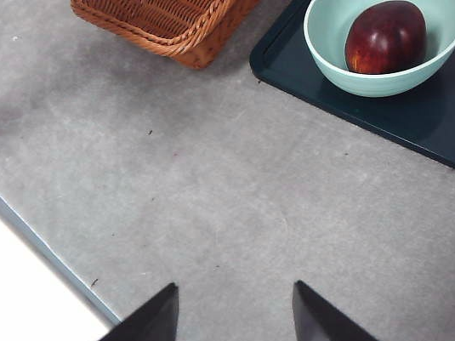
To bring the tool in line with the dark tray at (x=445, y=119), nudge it right.
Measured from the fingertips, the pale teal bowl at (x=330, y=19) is 11.7 inches away.
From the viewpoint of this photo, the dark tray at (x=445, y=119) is 12.1 inches away.
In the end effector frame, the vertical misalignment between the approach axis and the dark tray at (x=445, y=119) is 0.9 inches up.
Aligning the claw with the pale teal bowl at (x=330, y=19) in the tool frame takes 3.3 inches right and 3.9 inches up.
